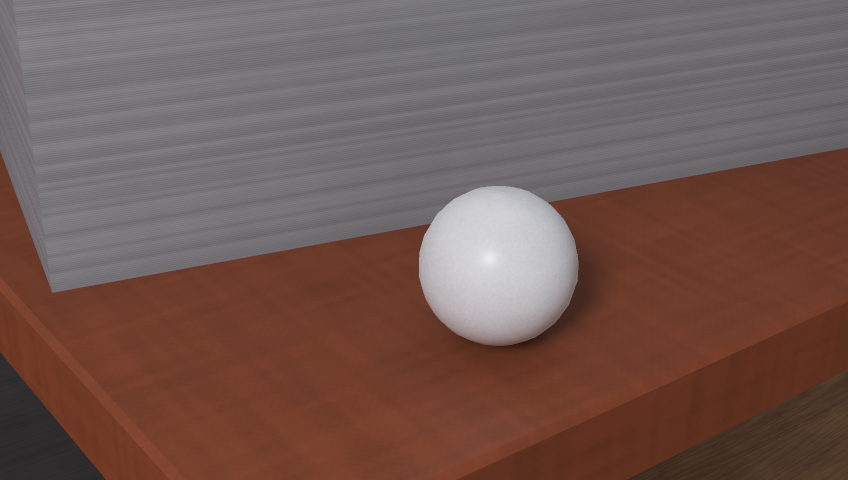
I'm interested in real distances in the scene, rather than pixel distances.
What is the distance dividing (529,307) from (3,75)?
18.4cm

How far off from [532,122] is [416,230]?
0.051 metres

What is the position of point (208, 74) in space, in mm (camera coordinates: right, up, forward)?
(-61, 47, 366)

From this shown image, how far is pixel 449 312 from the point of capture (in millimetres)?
336

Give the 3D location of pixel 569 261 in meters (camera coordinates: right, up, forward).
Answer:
(0.038, -0.006, 0.336)

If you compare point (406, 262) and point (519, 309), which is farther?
point (406, 262)

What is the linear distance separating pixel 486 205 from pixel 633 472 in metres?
0.083

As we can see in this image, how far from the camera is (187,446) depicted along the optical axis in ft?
1.016

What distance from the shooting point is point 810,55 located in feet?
1.486

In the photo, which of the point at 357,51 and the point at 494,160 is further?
the point at 494,160

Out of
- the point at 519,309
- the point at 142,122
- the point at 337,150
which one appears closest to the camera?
the point at 519,309

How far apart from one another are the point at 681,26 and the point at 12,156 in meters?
0.223

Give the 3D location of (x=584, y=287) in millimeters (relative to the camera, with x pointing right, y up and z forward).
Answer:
(47, -14, 382)

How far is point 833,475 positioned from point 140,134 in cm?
146.2

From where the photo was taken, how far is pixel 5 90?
1.320 feet

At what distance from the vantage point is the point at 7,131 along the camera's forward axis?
1.385ft

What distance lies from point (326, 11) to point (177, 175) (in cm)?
6.4

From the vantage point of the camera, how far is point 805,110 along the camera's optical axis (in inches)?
18.23

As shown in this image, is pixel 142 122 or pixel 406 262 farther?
pixel 406 262

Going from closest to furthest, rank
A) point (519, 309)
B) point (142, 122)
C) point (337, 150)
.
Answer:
1. point (519, 309)
2. point (142, 122)
3. point (337, 150)

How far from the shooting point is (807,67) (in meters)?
0.455

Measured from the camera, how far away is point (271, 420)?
0.320m

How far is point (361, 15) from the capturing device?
0.377 metres
